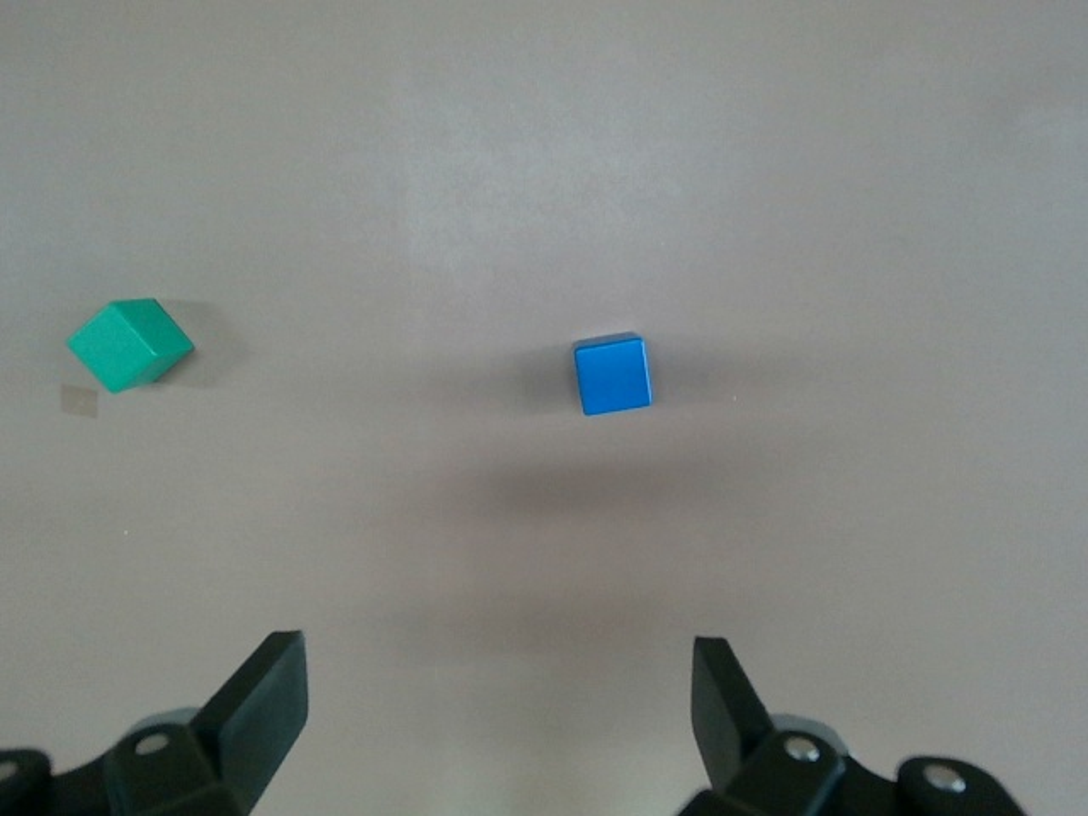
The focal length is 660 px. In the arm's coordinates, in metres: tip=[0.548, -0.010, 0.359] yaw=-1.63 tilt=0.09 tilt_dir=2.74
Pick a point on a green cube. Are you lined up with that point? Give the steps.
Green cube: at (130, 344)
Where the gripper would land: (543, 395)
Gap right in the image ≈ -0.294 m
Gap up in the image ≈ 0.048 m
Image right, in the arm's axes = (cos(yaw), sin(yaw)) = (cos(-1.63), sin(-1.63)) = (-0.059, -0.998)
Image up, in the arm's axes = (-sin(yaw), cos(yaw)) = (0.998, -0.059)
Move = gap right * image right + gap up * image up = -0.294 * (-0.059, -0.998) + 0.048 * (0.998, -0.059) = (0.065, 0.291) m
Target = tip + move = (0.548, -0.010) + (0.065, 0.291) = (0.613, 0.281) m
Length of the move = sqrt(0.065^2 + 0.291^2) = 0.298 m
Lined up (within 0.02 m)? 0.298 >= 0.02, so no
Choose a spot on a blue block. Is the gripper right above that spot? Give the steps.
Blue block: at (609, 364)
Where the gripper would land: (543, 395)
Gap right in the image ≈ 0.047 m
Gap up in the image ≈ 0.031 m
Image right, in the arm's axes = (cos(yaw), sin(yaw)) = (cos(-1.63), sin(-1.63)) = (-0.059, -0.998)
Image up, in the arm's axes = (-sin(yaw), cos(yaw)) = (0.998, -0.059)
Move = gap right * image right + gap up * image up = 0.047 * (-0.059, -0.998) + 0.031 * (0.998, -0.059) = (0.028, -0.049) m
Target = tip + move = (0.548, -0.010) + (0.028, -0.049) = (0.576, -0.059) m
Length of the move = sqrt(0.028^2 + (-0.049)^2) = 0.056 m
Lined up (within 0.02 m)? 0.056 >= 0.02, so no
